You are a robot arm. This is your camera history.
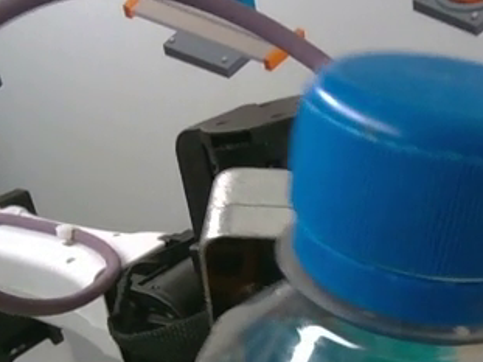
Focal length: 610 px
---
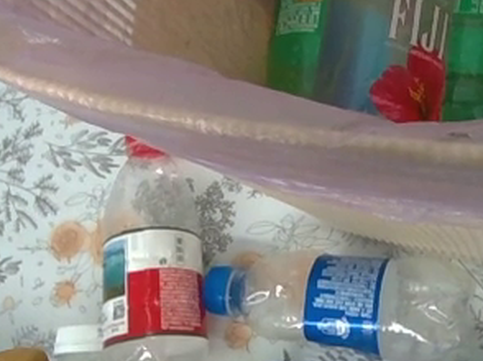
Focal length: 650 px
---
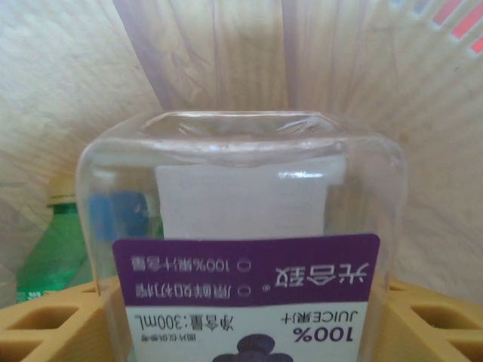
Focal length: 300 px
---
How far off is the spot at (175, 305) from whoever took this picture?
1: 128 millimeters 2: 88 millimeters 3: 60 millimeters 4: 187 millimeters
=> 3
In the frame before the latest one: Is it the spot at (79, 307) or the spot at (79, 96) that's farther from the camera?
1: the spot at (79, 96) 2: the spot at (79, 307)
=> 2
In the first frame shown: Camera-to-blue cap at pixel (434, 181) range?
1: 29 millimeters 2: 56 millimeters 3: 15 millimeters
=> 2
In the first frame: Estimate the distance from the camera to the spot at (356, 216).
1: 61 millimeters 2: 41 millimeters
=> 1
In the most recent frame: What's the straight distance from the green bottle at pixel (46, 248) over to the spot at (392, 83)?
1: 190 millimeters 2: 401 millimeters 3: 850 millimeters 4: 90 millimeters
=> 1
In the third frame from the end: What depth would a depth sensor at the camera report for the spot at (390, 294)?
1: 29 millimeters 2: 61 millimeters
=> 2
